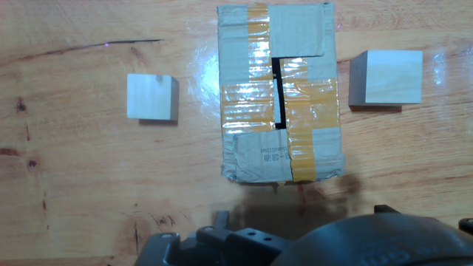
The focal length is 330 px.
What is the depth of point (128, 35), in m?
0.422
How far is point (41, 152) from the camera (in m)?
0.424
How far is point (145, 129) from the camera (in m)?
0.425
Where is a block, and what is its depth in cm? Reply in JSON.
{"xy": [385, 69], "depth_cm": 36.3}
